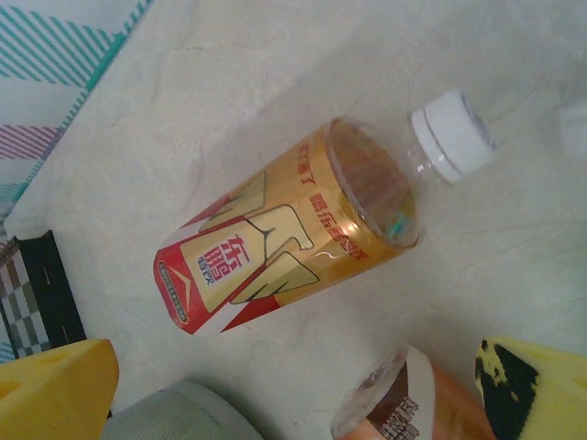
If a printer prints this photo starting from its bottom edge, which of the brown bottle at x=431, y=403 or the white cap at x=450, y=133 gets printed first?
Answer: the brown bottle
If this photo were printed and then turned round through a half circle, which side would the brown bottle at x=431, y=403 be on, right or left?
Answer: left
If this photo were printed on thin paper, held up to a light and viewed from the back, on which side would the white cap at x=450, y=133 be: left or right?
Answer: left
